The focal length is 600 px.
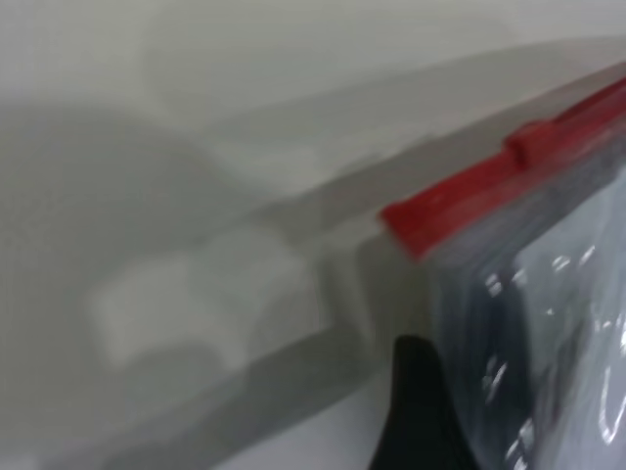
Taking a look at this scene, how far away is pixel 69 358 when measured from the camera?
104mm

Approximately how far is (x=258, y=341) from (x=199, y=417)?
1.9 centimetres

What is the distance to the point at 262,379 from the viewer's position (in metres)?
0.123

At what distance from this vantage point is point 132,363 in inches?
4.30

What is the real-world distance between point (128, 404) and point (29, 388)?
1.7cm

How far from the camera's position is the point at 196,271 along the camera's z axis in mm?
115

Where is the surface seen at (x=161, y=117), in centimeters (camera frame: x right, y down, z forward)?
(-2.9, -2.3, 11.1)

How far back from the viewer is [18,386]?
0.327ft

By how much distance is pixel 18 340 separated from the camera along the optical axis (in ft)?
0.327

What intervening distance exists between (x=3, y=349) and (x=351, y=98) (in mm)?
85

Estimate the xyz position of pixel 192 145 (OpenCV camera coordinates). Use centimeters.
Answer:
(-2.4, -1.8, 11.4)

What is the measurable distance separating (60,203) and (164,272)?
0.022 metres

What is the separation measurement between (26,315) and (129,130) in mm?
36

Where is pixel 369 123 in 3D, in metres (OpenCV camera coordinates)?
(0.011, -0.027, 0.137)

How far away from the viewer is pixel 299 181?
0.127 m

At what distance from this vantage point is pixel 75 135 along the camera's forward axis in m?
0.103

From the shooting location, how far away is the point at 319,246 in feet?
0.430

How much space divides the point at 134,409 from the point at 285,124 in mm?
63
